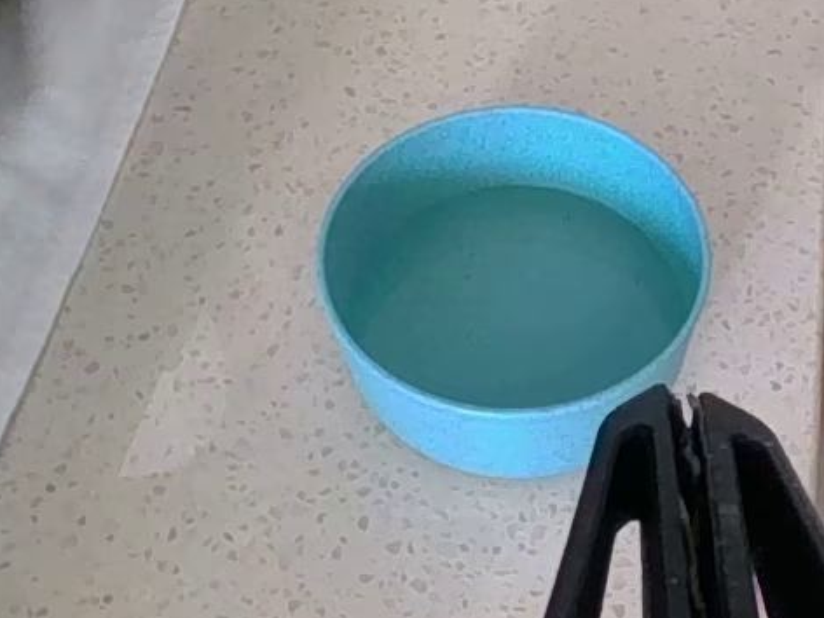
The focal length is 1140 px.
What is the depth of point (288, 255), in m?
0.39
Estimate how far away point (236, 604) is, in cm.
32.5
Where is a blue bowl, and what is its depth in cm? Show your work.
Location: (515, 264)
Edges: (372, 409), (647, 149)
Span in the image = √((647 - 372)² + (409 - 149)²) = 378 px
Actual span ≈ 11.9 cm
Distance = focal length · actual span / span in the image = 1140 · 11.9 / 378 = 35.9 cm
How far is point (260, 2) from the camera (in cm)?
44.5
